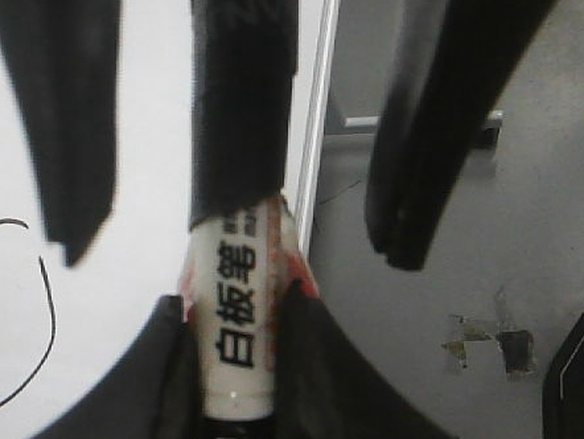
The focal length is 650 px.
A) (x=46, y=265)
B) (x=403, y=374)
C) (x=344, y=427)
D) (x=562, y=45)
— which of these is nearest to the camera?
(x=344, y=427)

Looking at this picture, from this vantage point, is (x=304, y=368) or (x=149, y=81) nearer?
(x=304, y=368)

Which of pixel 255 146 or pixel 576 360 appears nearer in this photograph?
pixel 255 146

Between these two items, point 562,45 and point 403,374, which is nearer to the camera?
point 403,374

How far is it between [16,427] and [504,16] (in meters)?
0.332

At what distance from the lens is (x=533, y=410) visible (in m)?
1.085

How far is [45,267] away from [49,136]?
0.965ft

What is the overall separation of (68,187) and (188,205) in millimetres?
344

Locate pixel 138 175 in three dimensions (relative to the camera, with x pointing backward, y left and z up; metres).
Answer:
(-0.411, 0.099, 0.029)

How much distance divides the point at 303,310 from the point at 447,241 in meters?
1.193

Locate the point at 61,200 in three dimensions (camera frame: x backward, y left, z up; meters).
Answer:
(-0.093, 0.034, 0.003)

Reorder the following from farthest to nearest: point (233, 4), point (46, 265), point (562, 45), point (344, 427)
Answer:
point (562, 45) > point (46, 265) > point (233, 4) > point (344, 427)

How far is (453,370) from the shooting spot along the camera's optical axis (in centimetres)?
115.2

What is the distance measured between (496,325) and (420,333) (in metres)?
0.127

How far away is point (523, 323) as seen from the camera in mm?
1155

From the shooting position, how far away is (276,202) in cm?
12.1

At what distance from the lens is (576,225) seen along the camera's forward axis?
1.213 metres

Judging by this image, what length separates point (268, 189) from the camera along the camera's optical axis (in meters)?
0.118

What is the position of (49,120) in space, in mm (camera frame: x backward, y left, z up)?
(-87, 34, 14)

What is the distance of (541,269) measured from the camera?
119.2cm

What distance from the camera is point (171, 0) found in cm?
45.5

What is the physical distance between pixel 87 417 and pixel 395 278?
1212 mm

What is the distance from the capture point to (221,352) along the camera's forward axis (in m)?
0.116
